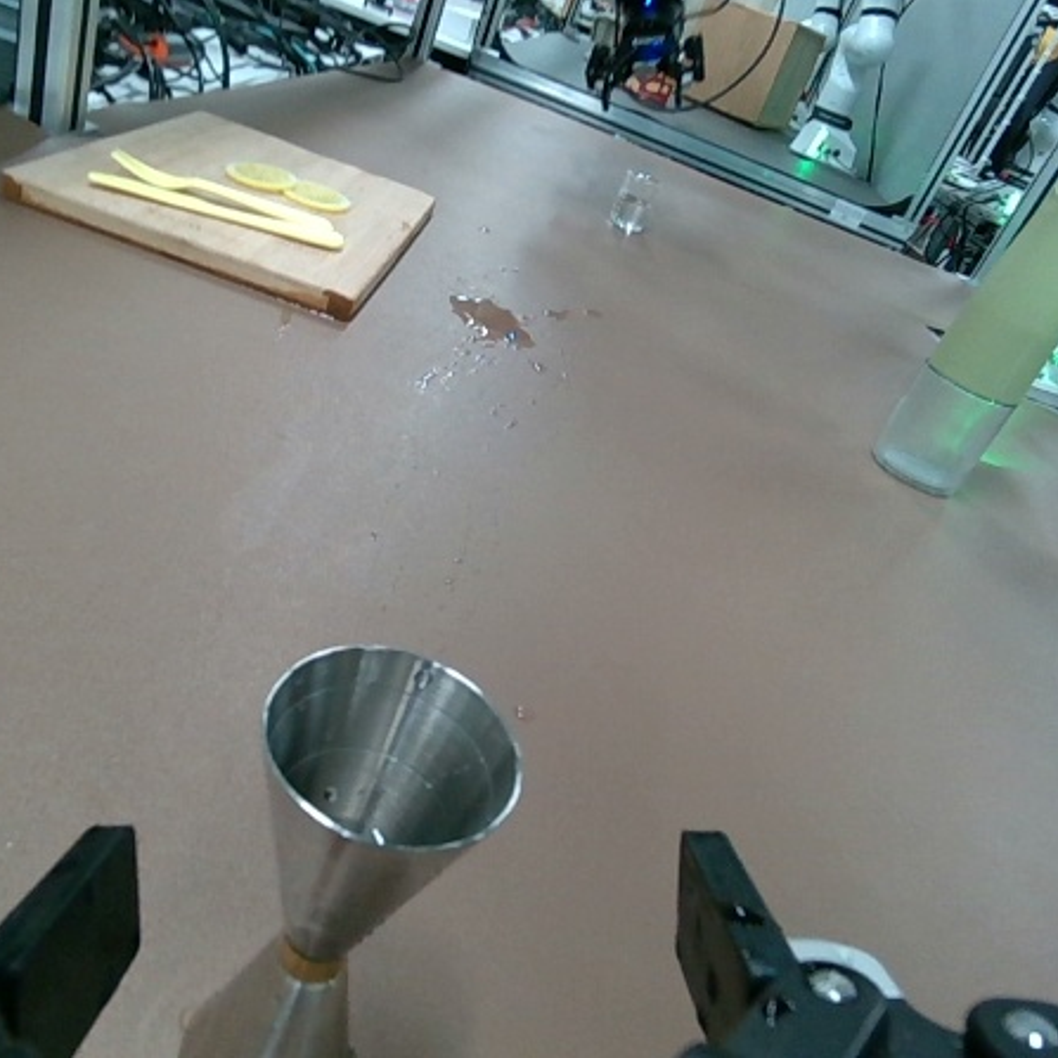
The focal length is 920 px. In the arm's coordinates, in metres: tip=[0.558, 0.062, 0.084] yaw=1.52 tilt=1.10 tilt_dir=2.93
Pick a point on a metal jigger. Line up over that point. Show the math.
Metal jigger: pixel (391, 756)
Going straight down, the gripper lands at: (361, 963)
Offset right in the picture: about -0.005 m, after correcting for the viewing angle (in raw pixels, the point is right of the landing spot)
Offset up in the picture: about 0.020 m
Picture right, in the arm's axes = (cos(yaw), sin(yaw)) = (cos(1.52), sin(1.52)) = (0.051, 0.999)
Picture up, in the arm's axes = (-sin(yaw), cos(yaw)) = (-0.999, 0.051)
Move = offset right * picture right + offset up * picture up = -0.005 * (0.051, 0.999) + 0.020 * (-0.999, 0.051) = (-0.020, -0.004) m
Target = tip + move = (0.558, 0.062) + (-0.020, -0.004) = (0.538, 0.058) m
Length of the move = sqrt((-0.020)^2 + (-0.004)^2) = 0.02040 m
Already lined up (within 0.02 m)? 0.02040 >= 0.02, so no
